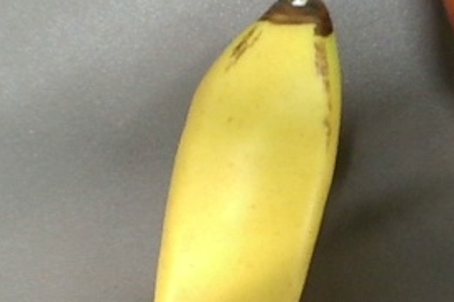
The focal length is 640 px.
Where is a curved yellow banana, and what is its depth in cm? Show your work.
Position in the image: (259, 141)
Opposite edges: (158, 265), (301, 288)
Size in pixels = sqrt((301 - 158)^2 + (288 - 265)^2) = 145 px
Actual size: about 3.0 cm
Depth = focal length * actual size / size in pixels = 640 * 3.0 / 145 = 13.2 cm
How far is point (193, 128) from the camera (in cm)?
12.9
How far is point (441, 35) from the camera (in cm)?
15.4
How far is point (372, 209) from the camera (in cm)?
16.5
